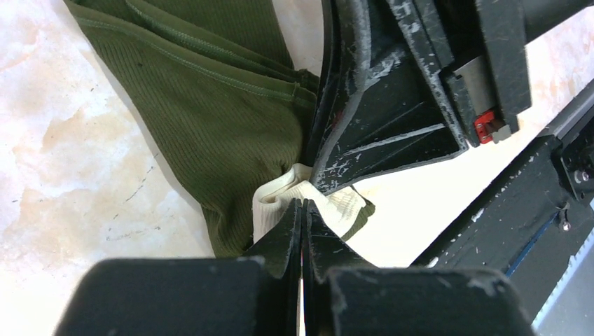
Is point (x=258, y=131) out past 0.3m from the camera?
nope
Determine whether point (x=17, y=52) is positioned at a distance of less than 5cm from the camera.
nope
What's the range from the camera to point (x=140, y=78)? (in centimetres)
14.4cm, roughly.
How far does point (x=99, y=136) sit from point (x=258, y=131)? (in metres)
Best guess: 0.075m.
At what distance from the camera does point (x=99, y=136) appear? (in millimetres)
Approximately 139mm.
